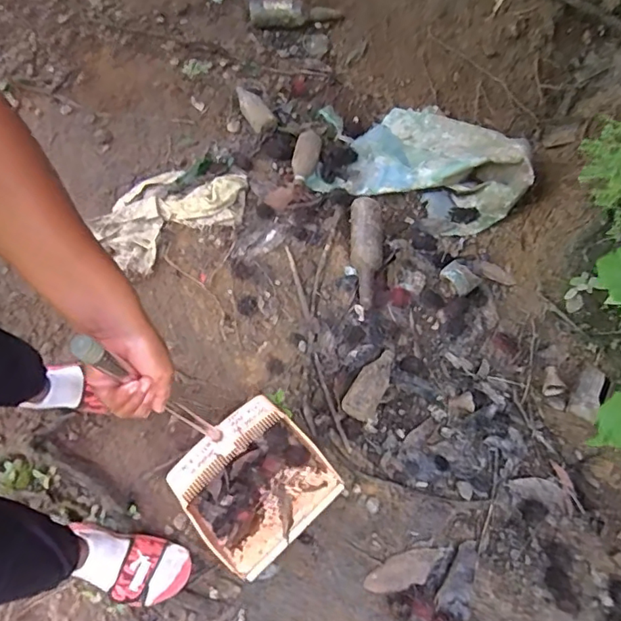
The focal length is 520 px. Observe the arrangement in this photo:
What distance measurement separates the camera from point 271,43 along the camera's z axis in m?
1.733

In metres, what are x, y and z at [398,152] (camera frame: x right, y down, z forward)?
(0.254, -0.450, 1.457)

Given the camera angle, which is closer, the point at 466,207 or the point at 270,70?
the point at 466,207

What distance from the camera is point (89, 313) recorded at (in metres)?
0.467

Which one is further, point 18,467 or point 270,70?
point 270,70

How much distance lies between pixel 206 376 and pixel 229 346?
89mm

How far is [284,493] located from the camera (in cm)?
110.3

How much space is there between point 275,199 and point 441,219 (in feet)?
1.505

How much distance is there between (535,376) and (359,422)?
0.438 metres

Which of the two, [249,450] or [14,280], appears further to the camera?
[14,280]

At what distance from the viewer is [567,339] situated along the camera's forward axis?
1254 mm

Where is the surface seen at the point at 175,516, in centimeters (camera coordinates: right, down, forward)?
(-27.5, 42.3, 111.5)

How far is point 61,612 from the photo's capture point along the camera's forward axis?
3.535ft

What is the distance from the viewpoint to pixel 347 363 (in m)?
1.221

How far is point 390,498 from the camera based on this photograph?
113.0 cm

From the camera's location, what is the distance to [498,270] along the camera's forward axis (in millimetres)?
1309

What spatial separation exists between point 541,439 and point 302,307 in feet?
2.096

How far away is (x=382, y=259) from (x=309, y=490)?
57.3 centimetres

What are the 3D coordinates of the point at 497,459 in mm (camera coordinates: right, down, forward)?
(420, 329, 1154)

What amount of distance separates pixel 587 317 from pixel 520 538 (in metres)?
0.512

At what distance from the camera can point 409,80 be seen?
157.9cm

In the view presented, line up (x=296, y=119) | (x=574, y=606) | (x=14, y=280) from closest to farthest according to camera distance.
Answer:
(x=574, y=606) → (x=14, y=280) → (x=296, y=119)

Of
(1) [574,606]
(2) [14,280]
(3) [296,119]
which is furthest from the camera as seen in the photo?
(3) [296,119]
